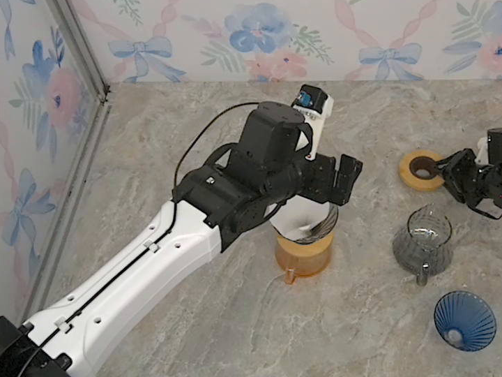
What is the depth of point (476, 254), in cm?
96.3
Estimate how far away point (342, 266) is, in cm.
94.7
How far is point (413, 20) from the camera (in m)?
1.132
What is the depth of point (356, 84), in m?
1.244
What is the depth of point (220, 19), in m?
1.121
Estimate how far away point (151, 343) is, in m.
0.859
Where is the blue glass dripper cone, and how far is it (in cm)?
(465, 322), 84.7 cm
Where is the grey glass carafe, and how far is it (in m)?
(424, 248), 0.881 m
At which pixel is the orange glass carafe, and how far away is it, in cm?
(295, 260), 87.9 cm
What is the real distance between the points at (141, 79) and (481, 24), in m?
0.793
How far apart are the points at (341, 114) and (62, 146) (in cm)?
60.7
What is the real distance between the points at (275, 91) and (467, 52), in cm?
45.5
